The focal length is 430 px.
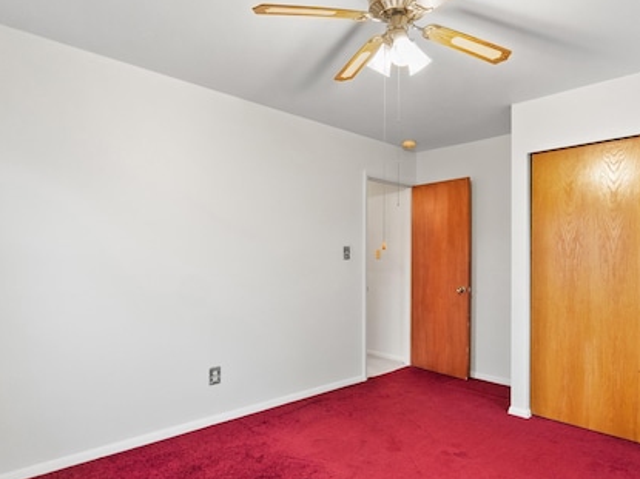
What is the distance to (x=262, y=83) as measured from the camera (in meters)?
3.03

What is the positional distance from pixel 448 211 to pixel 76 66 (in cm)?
319

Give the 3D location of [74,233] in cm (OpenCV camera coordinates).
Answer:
(-139, -3, 265)

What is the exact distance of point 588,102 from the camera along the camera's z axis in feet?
9.20

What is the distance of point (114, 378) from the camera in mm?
2745

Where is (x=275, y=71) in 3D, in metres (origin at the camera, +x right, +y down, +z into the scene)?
(-0.26, -1.06, 2.82)

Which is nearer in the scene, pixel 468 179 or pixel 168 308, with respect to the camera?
pixel 168 308

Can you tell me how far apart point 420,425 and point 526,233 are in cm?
163

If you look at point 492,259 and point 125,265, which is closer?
point 125,265

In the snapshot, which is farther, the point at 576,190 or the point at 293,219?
the point at 293,219

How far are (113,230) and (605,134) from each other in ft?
10.6

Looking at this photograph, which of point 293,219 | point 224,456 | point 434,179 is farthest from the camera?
point 434,179

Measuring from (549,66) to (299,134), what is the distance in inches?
76.9

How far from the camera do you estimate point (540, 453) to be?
8.02ft

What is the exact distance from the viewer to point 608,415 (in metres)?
2.65

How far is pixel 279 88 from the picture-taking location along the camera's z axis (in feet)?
10.1

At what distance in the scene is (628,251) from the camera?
2.62 metres

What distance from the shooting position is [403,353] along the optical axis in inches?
188

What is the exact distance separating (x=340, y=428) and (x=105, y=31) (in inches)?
109

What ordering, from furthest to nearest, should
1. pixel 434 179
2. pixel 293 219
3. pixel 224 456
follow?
1. pixel 434 179
2. pixel 293 219
3. pixel 224 456

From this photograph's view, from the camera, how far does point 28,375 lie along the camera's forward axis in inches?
97.3

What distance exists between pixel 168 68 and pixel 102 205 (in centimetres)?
96

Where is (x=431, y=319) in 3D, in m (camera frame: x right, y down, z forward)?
(1.19, 0.86, 4.40)
